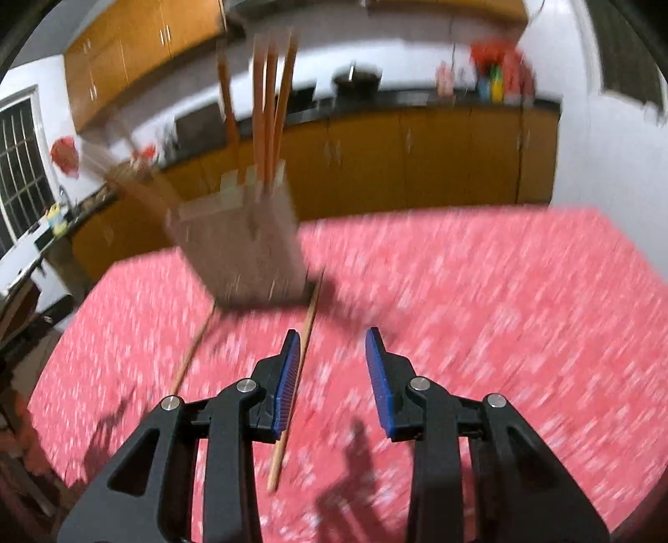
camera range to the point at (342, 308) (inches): 11.0
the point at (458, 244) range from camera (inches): 13.1
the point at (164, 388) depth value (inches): 8.8
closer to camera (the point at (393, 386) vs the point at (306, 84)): point at (393, 386)
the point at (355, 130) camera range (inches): 46.3
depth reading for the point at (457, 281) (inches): 11.0
